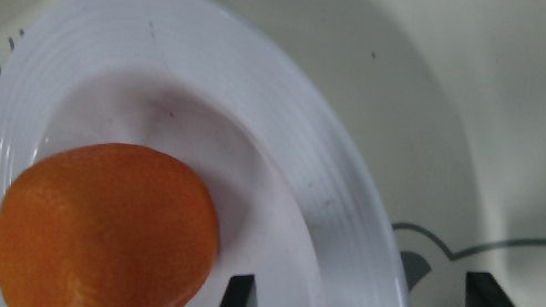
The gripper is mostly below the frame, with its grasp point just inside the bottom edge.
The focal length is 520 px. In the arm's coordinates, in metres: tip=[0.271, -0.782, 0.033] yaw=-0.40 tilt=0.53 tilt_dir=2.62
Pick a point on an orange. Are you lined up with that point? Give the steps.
Orange: pixel (105, 233)
Going straight down, the gripper lands at: (359, 297)
Offset right in the image ~ -0.070 m
Offset up in the image ~ 0.020 m
Image right, in the arm's axes = (cos(yaw), sin(yaw)) = (cos(-0.40), sin(-0.40)) = (0.921, -0.389)
Image up, in the arm's axes = (-sin(yaw), cos(yaw)) = (0.389, 0.921)
Move = offset right * image right + offset up * image up = -0.070 * (0.921, -0.389) + 0.020 * (0.389, 0.921) = (-0.057, 0.046) m
Target = tip + move = (0.271, -0.782) + (-0.057, 0.046) = (0.214, -0.736) m
Distance to move = sqrt((-0.057)**2 + 0.046**2) = 0.073 m
Lined up (within 0.02 m)? 0.073 >= 0.02, so no
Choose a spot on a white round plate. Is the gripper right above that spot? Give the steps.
White round plate: pixel (131, 62)
Going straight down, the gripper lands at: (359, 297)
Offset right in the image ~ -0.087 m
Offset up in the image ~ 0.076 m
Image right, in the arm's axes = (cos(yaw), sin(yaw)) = (cos(-0.40), sin(-0.40)) = (0.921, -0.389)
Image up, in the arm's axes = (-sin(yaw), cos(yaw)) = (0.389, 0.921)
Move = offset right * image right + offset up * image up = -0.087 * (0.921, -0.389) + 0.076 * (0.389, 0.921) = (-0.051, 0.104) m
Target = tip + move = (0.271, -0.782) + (-0.051, 0.104) = (0.220, -0.678) m
Distance to move = sqrt((-0.051)**2 + 0.104**2) = 0.116 m
Lined up (within 0.02 m)? 0.116 >= 0.02, so no
